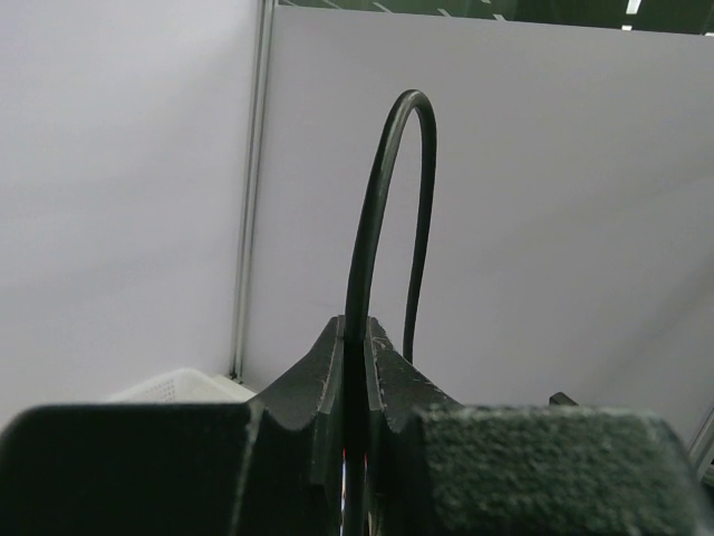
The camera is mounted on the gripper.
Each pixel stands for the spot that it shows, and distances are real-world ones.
The Euclidean distance from the point at (620, 70) to the point at (276, 390) measures 81.1 cm.
Measured from the camera, the point at (276, 390) is 8.5 cm away.
In this image, the point at (65, 134) is behind the point at (263, 455) by roughly 62.4 cm.
The estimated distance from the point at (681, 227) to the point at (1, 241) is 104.4 cm.
The nearer to the camera, of the point at (436, 308) and the point at (681, 227), is the point at (681, 227).
